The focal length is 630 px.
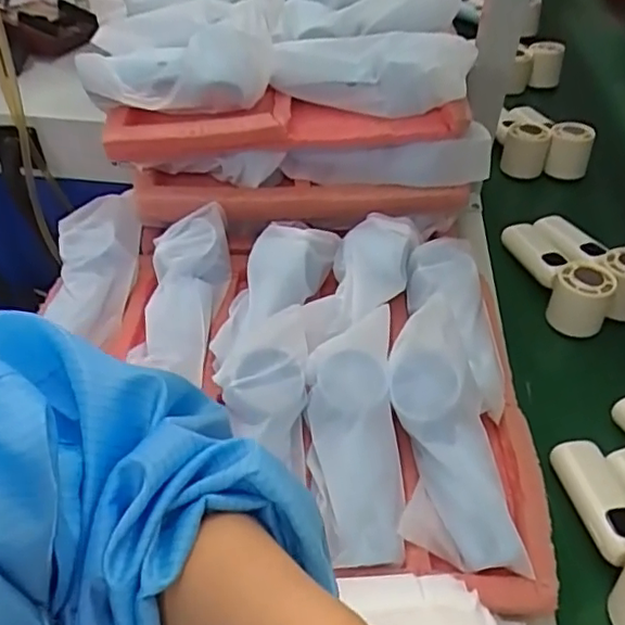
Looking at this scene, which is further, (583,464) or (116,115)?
(116,115)

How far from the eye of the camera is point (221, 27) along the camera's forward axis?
0.592 metres

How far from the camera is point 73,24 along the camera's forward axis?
3.371ft

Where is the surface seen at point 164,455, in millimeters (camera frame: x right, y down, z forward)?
(-70, 68, 299)

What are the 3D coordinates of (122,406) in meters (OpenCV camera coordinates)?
(-0.094, 0.046, 0.310)

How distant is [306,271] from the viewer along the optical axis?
0.574 m

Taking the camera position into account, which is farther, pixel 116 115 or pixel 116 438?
pixel 116 115

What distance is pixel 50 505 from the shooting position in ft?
0.824

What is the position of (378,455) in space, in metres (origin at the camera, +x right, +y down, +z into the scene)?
(0.046, 0.100, 0.442)

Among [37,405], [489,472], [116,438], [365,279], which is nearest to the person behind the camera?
[37,405]

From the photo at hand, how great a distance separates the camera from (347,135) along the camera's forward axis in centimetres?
58.6

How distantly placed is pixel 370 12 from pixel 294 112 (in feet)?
0.392

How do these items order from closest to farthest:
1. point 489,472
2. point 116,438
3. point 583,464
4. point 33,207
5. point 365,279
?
1. point 116,438
2. point 489,472
3. point 583,464
4. point 365,279
5. point 33,207

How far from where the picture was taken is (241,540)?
0.964 ft

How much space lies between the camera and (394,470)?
44.0cm

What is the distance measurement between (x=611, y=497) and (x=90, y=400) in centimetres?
39.2

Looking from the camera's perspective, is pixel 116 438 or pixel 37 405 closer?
pixel 37 405

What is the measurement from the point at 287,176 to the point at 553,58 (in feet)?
1.755

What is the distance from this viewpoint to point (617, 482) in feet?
1.612

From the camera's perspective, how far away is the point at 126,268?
0.594m

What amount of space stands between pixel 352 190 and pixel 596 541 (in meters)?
0.370

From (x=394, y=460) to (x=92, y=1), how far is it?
3.759ft

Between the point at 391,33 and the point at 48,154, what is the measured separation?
574 mm
